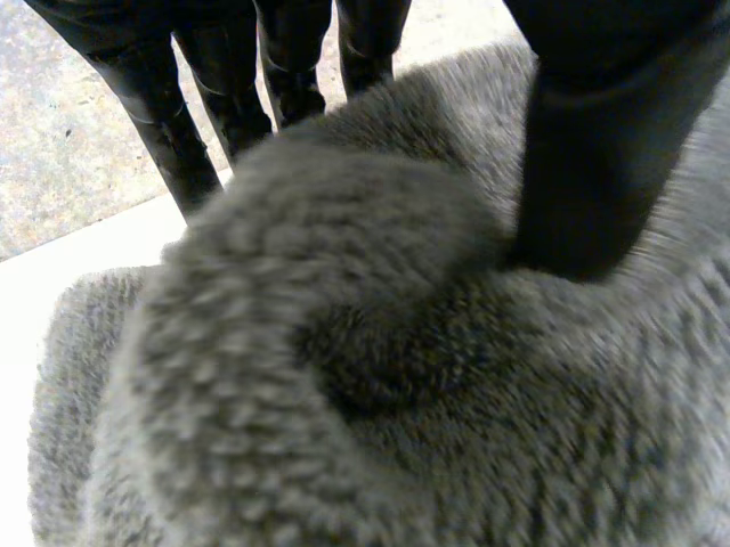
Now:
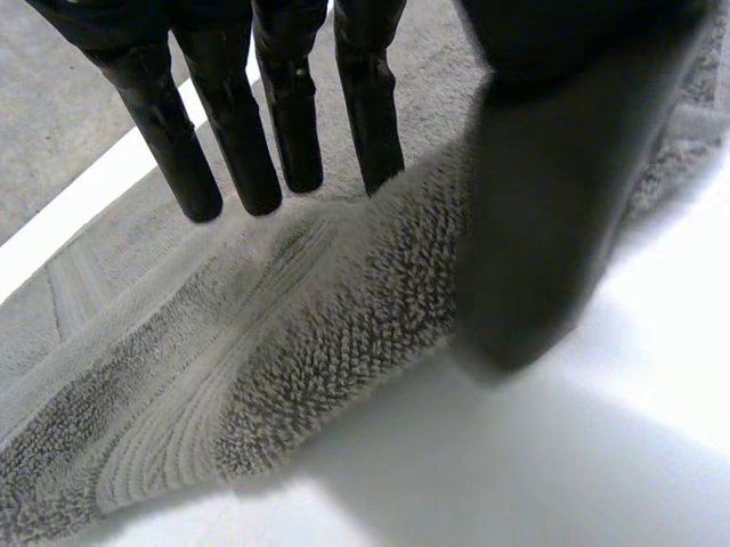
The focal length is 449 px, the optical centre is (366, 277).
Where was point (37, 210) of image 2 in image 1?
[100, 219]
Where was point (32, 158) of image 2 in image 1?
[116, 172]
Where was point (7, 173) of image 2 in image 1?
[88, 178]
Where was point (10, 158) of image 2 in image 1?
[97, 166]
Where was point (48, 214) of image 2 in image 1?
[105, 227]
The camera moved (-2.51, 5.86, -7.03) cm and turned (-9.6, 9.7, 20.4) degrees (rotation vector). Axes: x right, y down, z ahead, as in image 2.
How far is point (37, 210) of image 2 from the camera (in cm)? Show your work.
Same point in image 1: (100, 219)
Lens distortion: small
Corrected for the turn = (100, 219) rotated by (9.6, -9.7, -20.4) degrees = (-40, 257)
Parallax in x = -40 − 37 = -77 px
Pixels from centre = -40 − 366 = -406 px
Depth = (focal length × move right − pixels from centre × move ahead) / parallax = (449 × (-2.51) − (-406) × (-7.03)) / (-77) = (-1126.99 − 2854.18) / (-77) = -3981.17 / (-77) = 51.7 cm
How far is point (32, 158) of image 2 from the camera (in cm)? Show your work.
Same point in image 1: (116, 172)
Lens distortion: small
Corrected for the turn = (116, 172) rotated by (9.6, -9.7, -20.4) degrees = (-48, 199)
Parallax in x = -48 − 32 = -80 px
Pixels from centre = -48 − 366 = -414 px
Depth = (focal length × move right − pixels from centre × move ahead) / parallax = (449 × (-2.51) − (-414) × (-7.03)) / (-80) = (-1126.99 − 2910.42) / (-80) = -4037.41 / (-80) = 50.5 cm
